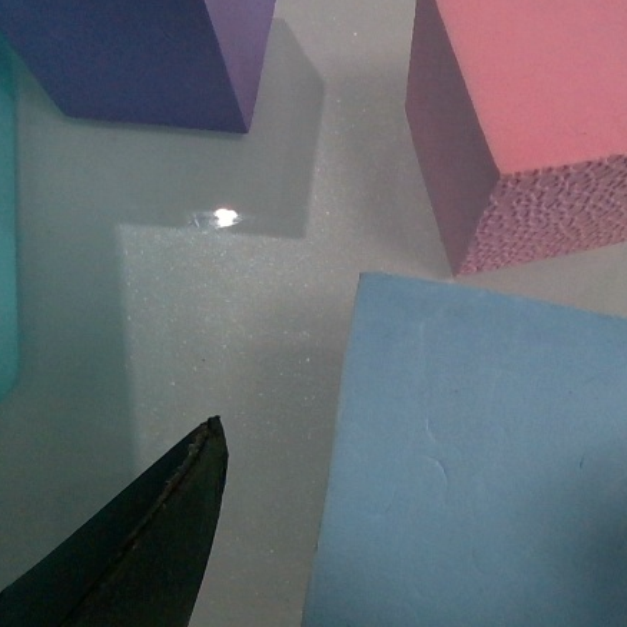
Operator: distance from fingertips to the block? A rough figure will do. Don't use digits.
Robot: one centimetre
